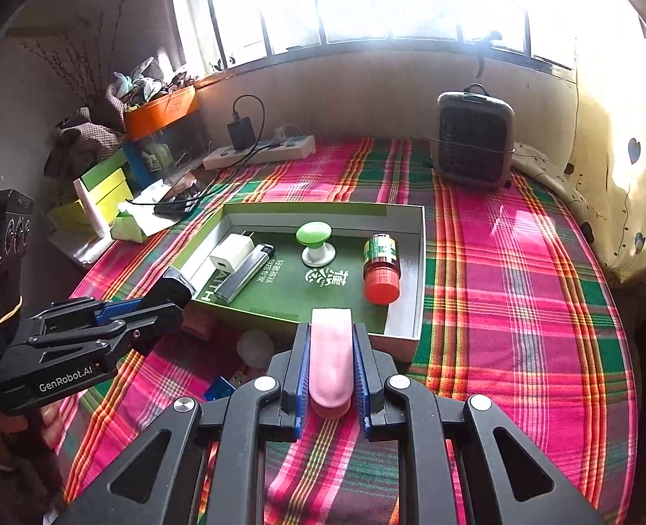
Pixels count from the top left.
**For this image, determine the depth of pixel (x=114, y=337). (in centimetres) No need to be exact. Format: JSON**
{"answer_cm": 11}

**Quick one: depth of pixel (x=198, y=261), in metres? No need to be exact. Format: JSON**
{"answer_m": 0.29}

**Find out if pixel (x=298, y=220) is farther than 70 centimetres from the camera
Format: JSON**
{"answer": false}

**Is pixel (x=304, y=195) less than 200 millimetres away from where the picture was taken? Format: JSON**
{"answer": false}

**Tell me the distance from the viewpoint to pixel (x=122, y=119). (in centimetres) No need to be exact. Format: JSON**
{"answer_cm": 44}

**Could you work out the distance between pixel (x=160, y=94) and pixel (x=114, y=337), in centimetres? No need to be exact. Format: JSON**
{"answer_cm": 64}

